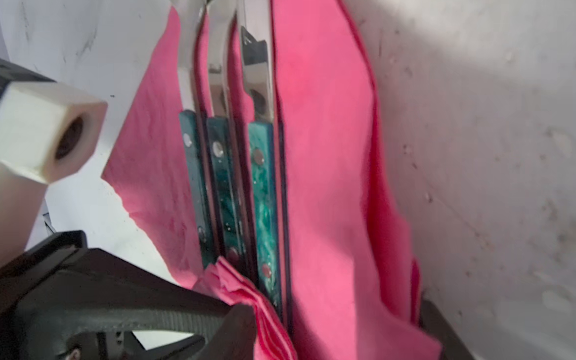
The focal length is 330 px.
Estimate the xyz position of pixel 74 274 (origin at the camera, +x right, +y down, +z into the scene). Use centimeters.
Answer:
(-8.8, 3.5, 15.9)

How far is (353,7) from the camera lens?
0.287 ft

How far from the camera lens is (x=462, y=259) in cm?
8.9

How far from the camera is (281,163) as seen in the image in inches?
4.99

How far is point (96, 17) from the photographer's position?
0.232m

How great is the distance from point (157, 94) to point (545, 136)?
174mm

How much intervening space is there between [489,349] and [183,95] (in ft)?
0.472

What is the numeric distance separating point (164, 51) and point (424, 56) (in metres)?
0.135

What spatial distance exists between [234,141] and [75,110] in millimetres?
59

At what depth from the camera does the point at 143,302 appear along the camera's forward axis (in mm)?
152

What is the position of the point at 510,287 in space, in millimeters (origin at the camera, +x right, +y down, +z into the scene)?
(56, 25, 82)

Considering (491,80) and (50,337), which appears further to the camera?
(50,337)

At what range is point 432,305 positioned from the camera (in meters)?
0.088

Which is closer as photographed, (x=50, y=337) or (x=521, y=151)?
(x=521, y=151)

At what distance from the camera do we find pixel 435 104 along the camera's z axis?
0.261 feet

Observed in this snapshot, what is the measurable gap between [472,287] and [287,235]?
69 millimetres

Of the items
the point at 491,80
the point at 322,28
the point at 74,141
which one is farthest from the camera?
the point at 74,141

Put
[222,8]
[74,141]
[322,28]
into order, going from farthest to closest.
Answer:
[74,141]
[222,8]
[322,28]

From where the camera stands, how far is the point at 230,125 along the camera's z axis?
5.36 inches

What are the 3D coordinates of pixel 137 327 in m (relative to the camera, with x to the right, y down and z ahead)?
(-0.058, 0.053, 0.150)

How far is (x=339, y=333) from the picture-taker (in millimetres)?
130

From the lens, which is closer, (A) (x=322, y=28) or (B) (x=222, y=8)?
(A) (x=322, y=28)

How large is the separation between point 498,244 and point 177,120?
5.99 inches
